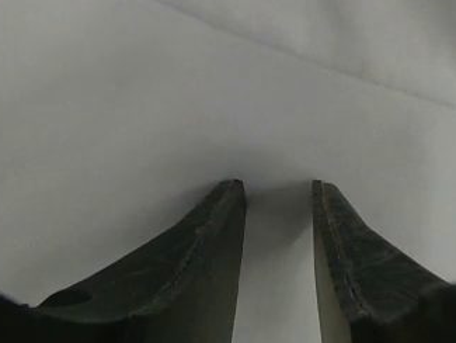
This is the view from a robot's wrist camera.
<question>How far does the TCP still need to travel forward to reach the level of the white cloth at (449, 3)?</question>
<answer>3.8 cm.</answer>
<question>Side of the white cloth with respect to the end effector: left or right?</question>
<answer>Right.</answer>
